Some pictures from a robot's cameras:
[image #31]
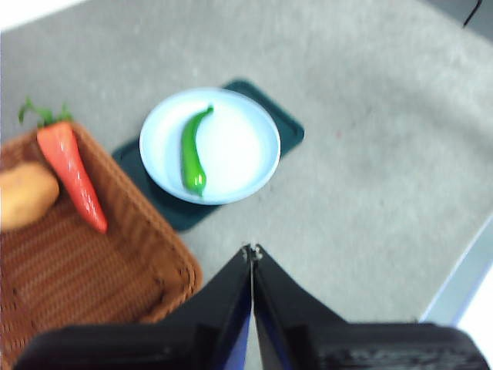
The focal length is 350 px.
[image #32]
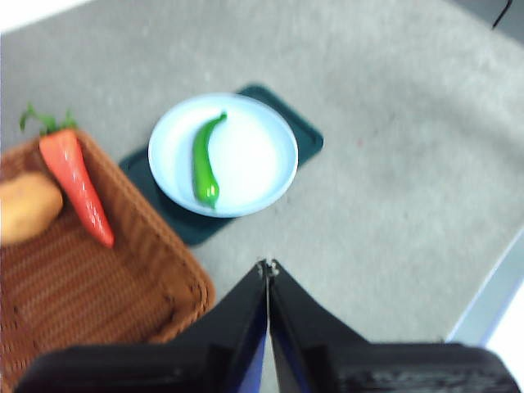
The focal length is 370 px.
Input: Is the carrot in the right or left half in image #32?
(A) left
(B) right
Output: A
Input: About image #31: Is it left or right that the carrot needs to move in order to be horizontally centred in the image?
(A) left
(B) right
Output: B
